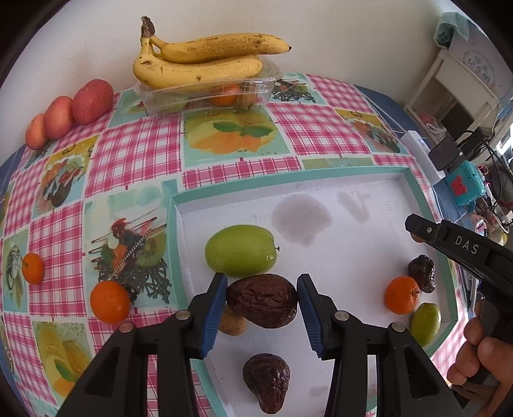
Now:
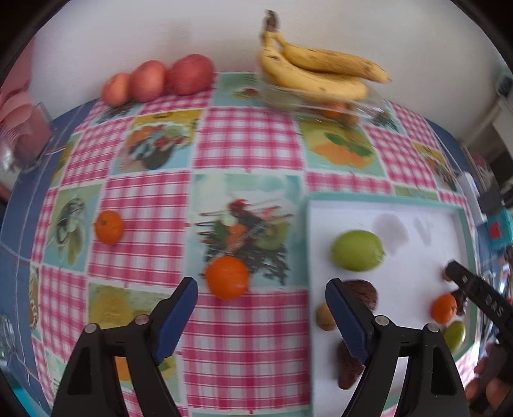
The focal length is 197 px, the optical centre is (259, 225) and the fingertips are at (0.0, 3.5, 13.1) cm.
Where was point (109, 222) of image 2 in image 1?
[30, 264]
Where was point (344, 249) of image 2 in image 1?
[213, 253]
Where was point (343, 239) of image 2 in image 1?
[212, 241]
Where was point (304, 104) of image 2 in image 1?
[187, 99]
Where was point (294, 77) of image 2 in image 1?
[165, 76]
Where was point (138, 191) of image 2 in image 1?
[49, 230]
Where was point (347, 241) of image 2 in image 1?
[215, 243]
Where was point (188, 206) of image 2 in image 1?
[82, 236]
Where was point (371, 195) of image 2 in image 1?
[265, 178]
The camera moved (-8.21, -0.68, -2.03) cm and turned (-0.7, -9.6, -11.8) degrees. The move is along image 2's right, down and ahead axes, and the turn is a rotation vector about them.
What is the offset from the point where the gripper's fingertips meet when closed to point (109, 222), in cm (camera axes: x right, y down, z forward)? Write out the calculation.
In image 1: (30, 264)
Lens distortion: too large to triangulate
Estimated depth ≈ 15.2 cm
Right of the camera ≈ -14.7 cm
Down from the camera ≈ -0.3 cm
From the fingertips = (right, down, depth) - fingertips = (-14.7, -0.3, 15.2) - (0.0, 3.5, 13.1) = (-14.7, -3.8, 2.1) cm
Would closing now pinch that exact spot? no
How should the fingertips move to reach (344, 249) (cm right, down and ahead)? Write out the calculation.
In image 1: (213, 253)
Lens distortion: small
Corrected for the turn = (213, 253) rotated by (0.7, 9.6, 11.8) degrees = (242, 243)
Disparity in x = 242 - 344 = -102 px
Pixels from centre = 242 - 259 = -17 px
Depth = (focal length × move right - pixels from centre × move ahead) / disparity = (197 × (-8.21) - (-17) × (-2.03)) / (-102) = (-1617.37 - 34.51) / (-102) = -1651.88 / (-102) = 16.2 cm
Right of the camera ≈ 7.4 cm
Down from the camera ≈ 2.0 cm
From the fingertips = (right, down, depth) - fingertips = (7.4, 2.0, 16.2) - (0.0, 3.5, 13.1) = (7.4, -1.5, 3.1) cm
Would closing now pinch that exact spot? no
